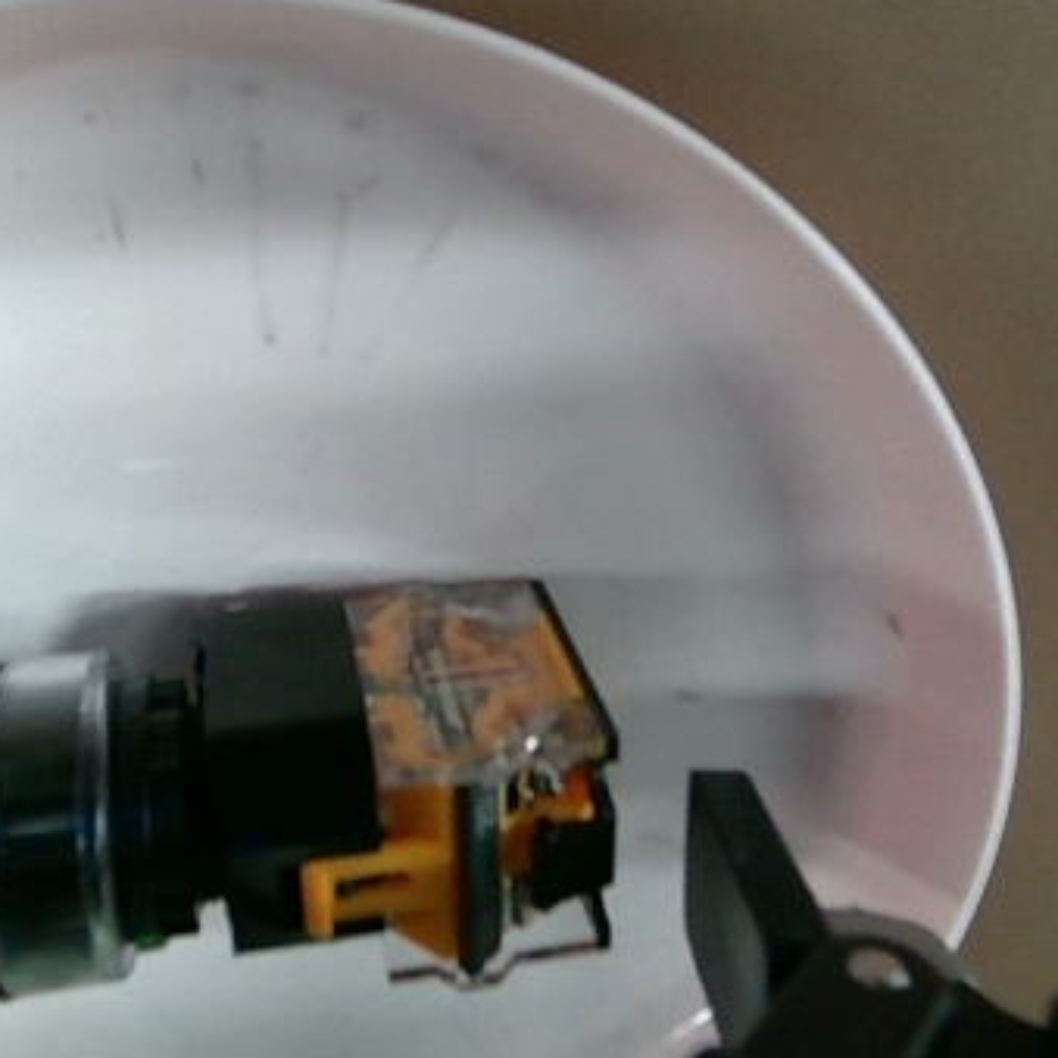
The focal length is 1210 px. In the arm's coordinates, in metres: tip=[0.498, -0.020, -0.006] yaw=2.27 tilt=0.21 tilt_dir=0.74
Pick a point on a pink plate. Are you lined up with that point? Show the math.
Pink plate: at (216, 298)
Going straight down, the gripper lands at: (361, 804)
Error right in the image: about -0.014 m
Error up in the image: about 0.072 m
Image right, in the arm's axes = (cos(yaw), sin(yaw)) = (cos(2.27), sin(2.27)) = (-0.644, 0.765)
Image up, in the arm's axes = (-sin(yaw), cos(yaw)) = (-0.765, -0.644)
Move = error right * image right + error up * image up = -0.014 * (-0.644, 0.765) + 0.072 * (-0.765, -0.644) = (-0.046, -0.057) m
Goal = tip + move = (0.498, -0.020) + (-0.046, -0.057) = (0.452, -0.077) m
Length of the move = sqrt((-0.046)^2 + (-0.057)^2) = 0.073 m
Lined up (within 0.02 m)? 0.073 >= 0.02, so no
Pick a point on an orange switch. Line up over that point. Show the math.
Orange switch: at (279, 813)
Going straight down, the gripper lands at: (361, 804)
Error right in the image: about -0.007 m
Error up in the image: about 0.026 m
Image right, in the arm's axes = (cos(yaw), sin(yaw)) = (cos(2.27), sin(2.27)) = (-0.644, 0.765)
Image up, in the arm's axes = (-sin(yaw), cos(yaw)) = (-0.765, -0.644)
Move = error right * image right + error up * image up = -0.007 * (-0.644, 0.765) + 0.026 * (-0.765, -0.644) = (-0.015, -0.022) m
Goal = tip + move = (0.498, -0.020) + (-0.015, -0.022) = (0.483, -0.042) m
Length of the move = sqrt((-0.015)^2 + (-0.022)^2) = 0.027 m
Already lined up (within 0.02 m)? 0.027 >= 0.02, so no
